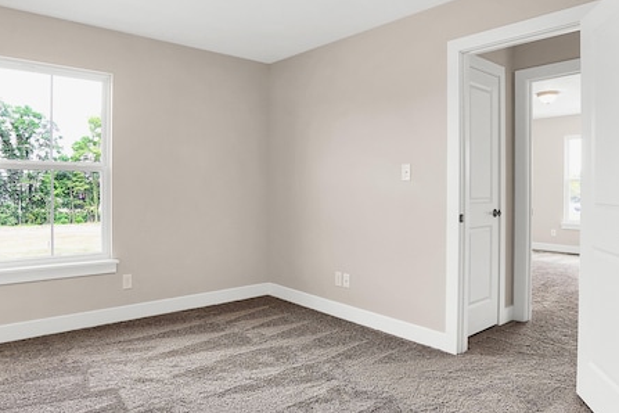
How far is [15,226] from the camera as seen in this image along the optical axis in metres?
3.34

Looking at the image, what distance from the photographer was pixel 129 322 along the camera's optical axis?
3.83m

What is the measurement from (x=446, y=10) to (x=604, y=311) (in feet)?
7.18

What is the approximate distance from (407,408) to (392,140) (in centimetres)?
200

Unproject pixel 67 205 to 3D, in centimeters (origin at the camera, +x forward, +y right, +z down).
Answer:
(360, -199, -1)

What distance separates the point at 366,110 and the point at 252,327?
6.77 ft

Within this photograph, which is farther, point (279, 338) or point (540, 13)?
point (279, 338)

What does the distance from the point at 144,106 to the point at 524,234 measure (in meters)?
3.54

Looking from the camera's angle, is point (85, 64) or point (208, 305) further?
point (208, 305)

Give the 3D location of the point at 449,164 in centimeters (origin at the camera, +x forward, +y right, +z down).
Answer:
(326, 98, -30)

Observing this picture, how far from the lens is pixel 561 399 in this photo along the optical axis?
2.61 metres

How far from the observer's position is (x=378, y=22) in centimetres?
365

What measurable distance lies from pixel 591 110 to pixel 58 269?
3731 millimetres

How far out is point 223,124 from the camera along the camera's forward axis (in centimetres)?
451

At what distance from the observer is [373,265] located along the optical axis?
152 inches

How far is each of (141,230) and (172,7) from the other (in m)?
1.89

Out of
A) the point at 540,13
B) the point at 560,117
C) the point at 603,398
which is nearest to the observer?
the point at 603,398

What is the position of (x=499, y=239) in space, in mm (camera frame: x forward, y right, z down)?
(3945, 1599, 271)

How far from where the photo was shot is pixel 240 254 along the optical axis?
185 inches

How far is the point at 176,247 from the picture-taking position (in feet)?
13.8

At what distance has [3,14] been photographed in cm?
317

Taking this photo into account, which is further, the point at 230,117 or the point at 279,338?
the point at 230,117

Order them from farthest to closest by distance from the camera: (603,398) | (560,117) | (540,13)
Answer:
1. (560,117)
2. (540,13)
3. (603,398)
